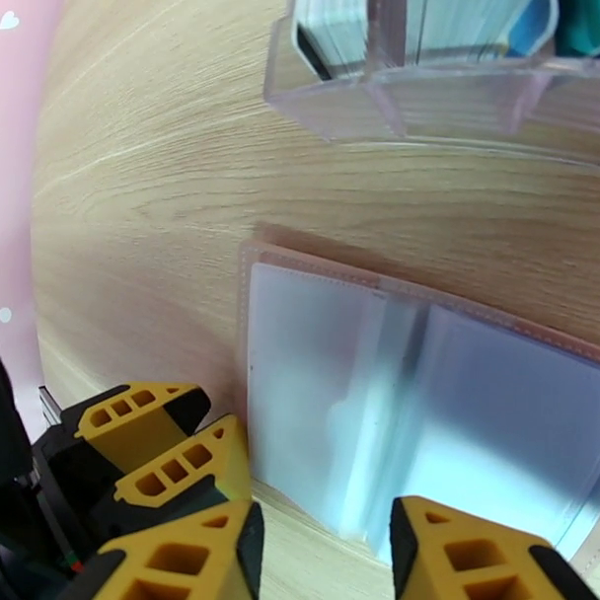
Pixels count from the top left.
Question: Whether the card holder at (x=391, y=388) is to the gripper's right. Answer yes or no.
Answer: Yes

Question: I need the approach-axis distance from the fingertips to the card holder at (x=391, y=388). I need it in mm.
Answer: The card holder at (x=391, y=388) is 45mm ahead.

